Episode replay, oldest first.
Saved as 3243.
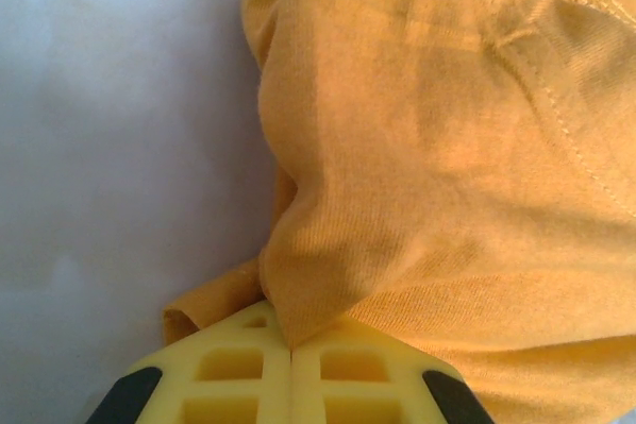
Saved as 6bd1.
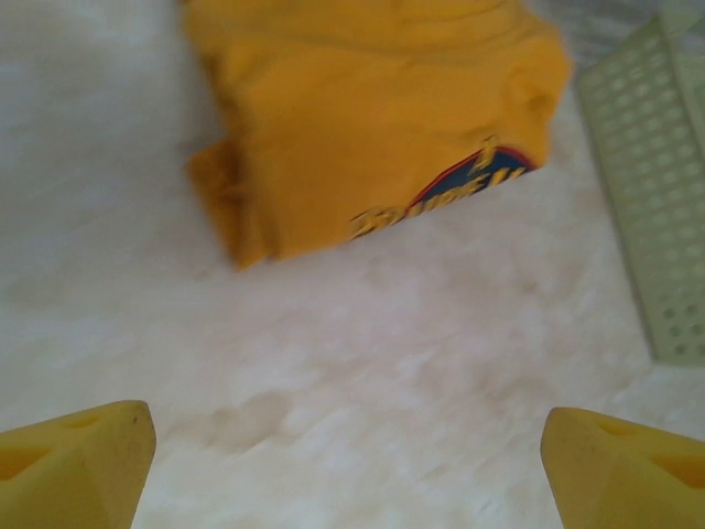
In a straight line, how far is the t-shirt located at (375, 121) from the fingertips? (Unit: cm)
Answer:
The gap is 16.5 centimeters.
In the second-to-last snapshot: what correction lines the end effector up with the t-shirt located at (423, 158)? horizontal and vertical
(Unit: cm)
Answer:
2.4 centimeters right and 4.1 centimeters up should do it.
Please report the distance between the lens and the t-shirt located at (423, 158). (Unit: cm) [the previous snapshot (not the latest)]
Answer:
About 7.5 centimeters.
